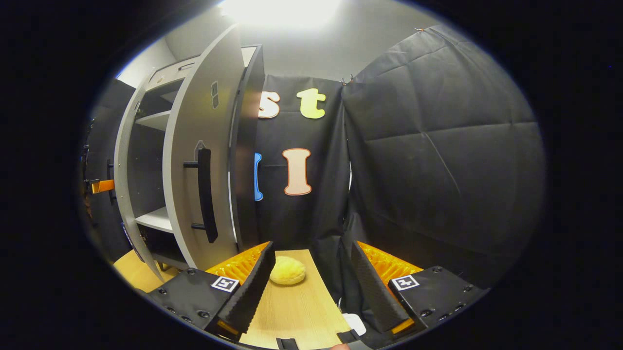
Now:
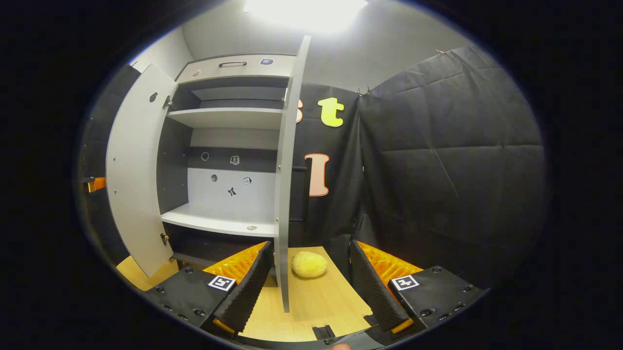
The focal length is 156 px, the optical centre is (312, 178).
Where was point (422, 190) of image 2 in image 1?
[414, 184]
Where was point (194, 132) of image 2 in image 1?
[165, 136]
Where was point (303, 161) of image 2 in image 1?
[281, 158]
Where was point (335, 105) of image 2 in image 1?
[315, 95]
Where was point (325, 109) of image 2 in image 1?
[304, 100]
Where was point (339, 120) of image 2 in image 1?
[321, 111]
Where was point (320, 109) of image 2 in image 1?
[300, 101]
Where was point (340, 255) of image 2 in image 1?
[329, 258]
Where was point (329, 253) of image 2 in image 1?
[315, 256]
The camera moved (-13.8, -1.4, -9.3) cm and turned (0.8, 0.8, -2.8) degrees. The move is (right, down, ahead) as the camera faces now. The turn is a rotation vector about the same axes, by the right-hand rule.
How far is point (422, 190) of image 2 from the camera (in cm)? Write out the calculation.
Match in image 1: (414, 184)
Lens distortion: too large to triangulate
Depth ≈ 60.0 cm
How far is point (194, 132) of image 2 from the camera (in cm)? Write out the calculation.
Match in image 1: (165, 136)
Lens distortion: too large to triangulate
Depth ≈ 57.9 cm
